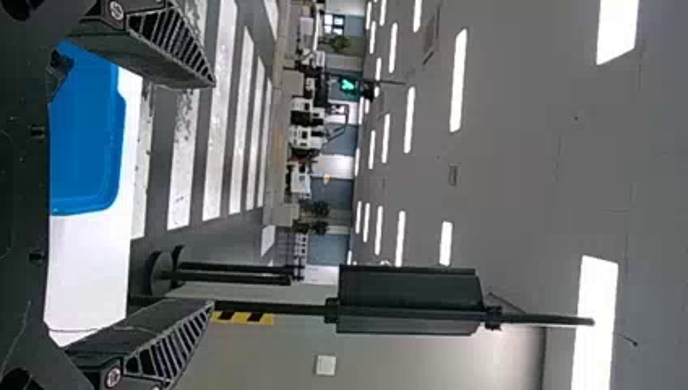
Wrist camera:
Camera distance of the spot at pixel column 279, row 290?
248.4 centimeters

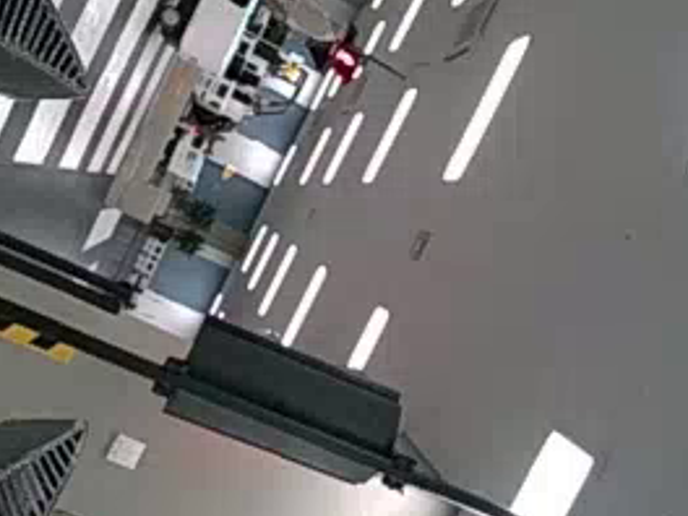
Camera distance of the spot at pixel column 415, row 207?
469.3 centimeters

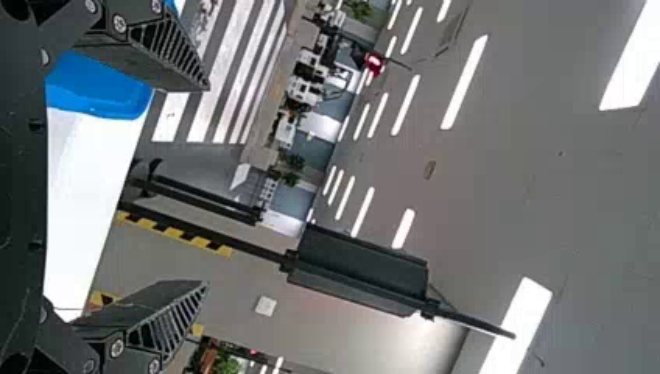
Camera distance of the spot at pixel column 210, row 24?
247.6 centimeters

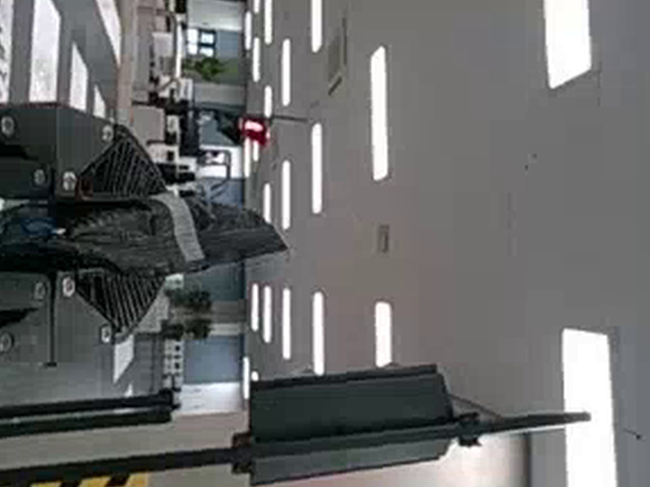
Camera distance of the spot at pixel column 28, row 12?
269.8 centimeters

